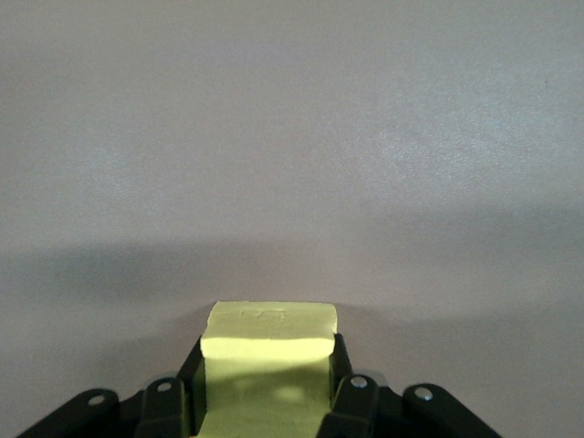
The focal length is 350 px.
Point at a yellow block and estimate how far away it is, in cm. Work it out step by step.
Location: (266, 350)
Endpoints: (205, 369), (328, 370)
Span in pixels = √((328 - 205)² + (370 - 369)²) = 123 px
Real span ≈ 4.7 cm
Distance from the camera = focal length × real span / span in pixels = 350 × 4.7 / 123 = 13.4 cm
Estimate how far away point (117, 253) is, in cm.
18.8
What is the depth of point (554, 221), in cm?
18.5
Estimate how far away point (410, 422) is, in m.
0.102
